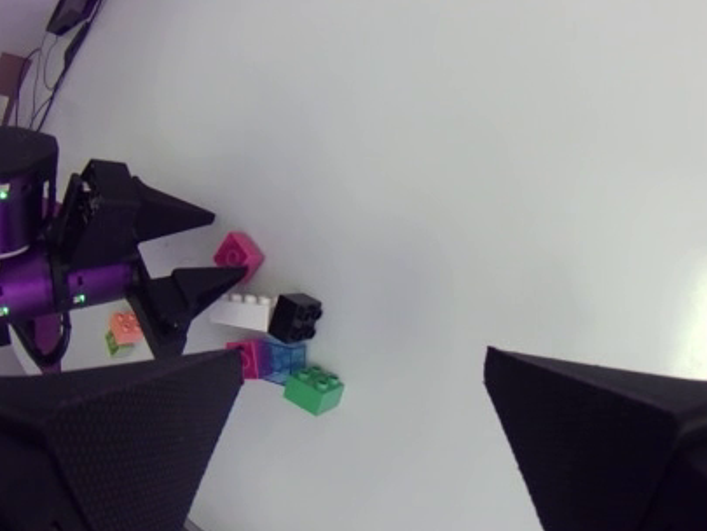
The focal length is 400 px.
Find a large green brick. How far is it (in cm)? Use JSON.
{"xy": [311, 390], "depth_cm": 26.5}
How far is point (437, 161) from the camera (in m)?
0.267
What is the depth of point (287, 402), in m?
0.309
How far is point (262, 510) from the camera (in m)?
0.319
